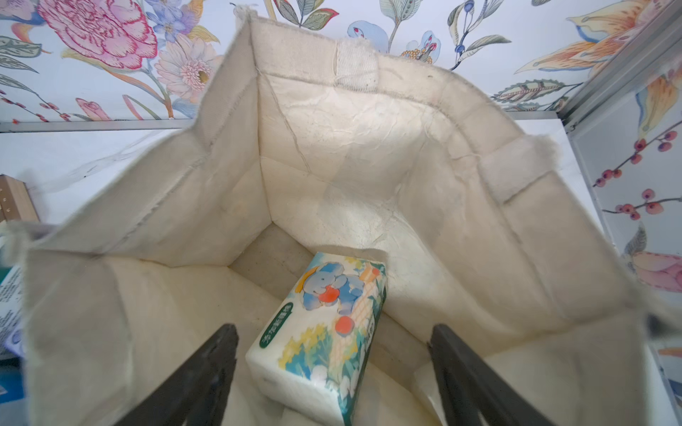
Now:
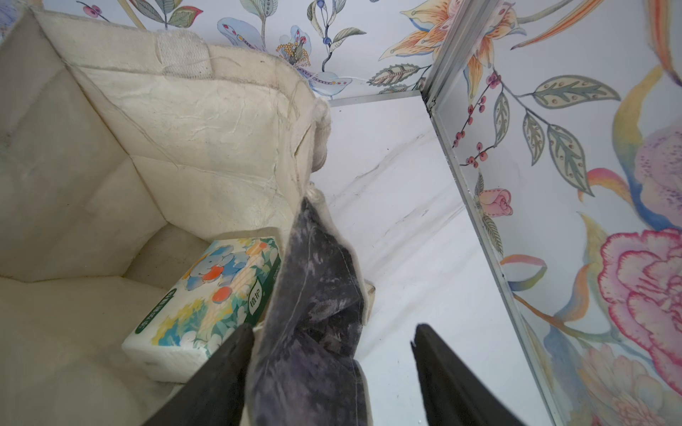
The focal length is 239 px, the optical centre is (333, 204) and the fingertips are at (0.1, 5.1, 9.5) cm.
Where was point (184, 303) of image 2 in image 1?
[306, 326]
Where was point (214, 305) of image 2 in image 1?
[338, 337]
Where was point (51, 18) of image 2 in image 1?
[261, 25]
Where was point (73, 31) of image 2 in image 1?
[274, 38]
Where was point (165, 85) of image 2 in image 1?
[332, 96]
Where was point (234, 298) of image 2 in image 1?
[358, 333]
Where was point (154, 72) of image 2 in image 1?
[327, 83]
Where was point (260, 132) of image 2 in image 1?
[400, 152]
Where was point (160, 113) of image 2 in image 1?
[317, 124]
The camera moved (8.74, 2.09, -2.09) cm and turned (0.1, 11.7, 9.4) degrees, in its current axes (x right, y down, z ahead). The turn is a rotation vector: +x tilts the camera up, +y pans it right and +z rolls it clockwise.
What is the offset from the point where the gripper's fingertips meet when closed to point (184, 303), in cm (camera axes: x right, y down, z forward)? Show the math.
Same point in image 1: (306, 326)
Lens distortion: small
Corrected for the turn = (306, 326) rotated by (-0.1, -11.7, -9.4) degrees = (276, 338)
Parallax in x = 276 - 184 = 92 px
Pixels from centre = 276 - 333 = -57 px
Depth = (focal length · move right - pixels from centre · move ahead) / parallax = (239 · 8.74 - (-57) · (-2.09)) / 92 = (2088.86 - 119.13) / 92 = 1969.73 / 92 = 21.4 cm
Right of the camera ≈ -13.3 cm
Down from the camera ≈ 8.3 cm
Offset = (right, down, depth) - fingertips = (-13.3, 8.3, 21.4) - (0.1, 5.1, 9.5) = (-13.4, 3.2, 11.9) cm
Between the fingers? no
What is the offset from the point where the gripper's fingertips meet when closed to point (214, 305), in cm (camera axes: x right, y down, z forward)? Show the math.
Same point in image 1: (338, 337)
Lens distortion: small
Corrected for the turn = (338, 337) rotated by (-0.1, -11.7, -9.4) degrees = (311, 340)
Parallax in x = 311 - 214 = 97 px
Pixels from centre = 311 - 333 = -22 px
Depth = (focal length · move right - pixels from centre · move ahead) / parallax = (239 · 8.74 - (-22) · (-2.09)) / 97 = (2088.86 - 45.98) / 97 = 2042.88 / 97 = 21.1 cm
Right of the camera ≈ -10.6 cm
Down from the camera ≈ 8.3 cm
Offset = (right, down, depth) - fingertips = (-10.6, 8.3, 21.1) - (0.1, 5.1, 9.5) = (-10.7, 3.2, 11.6) cm
Between the fingers? no
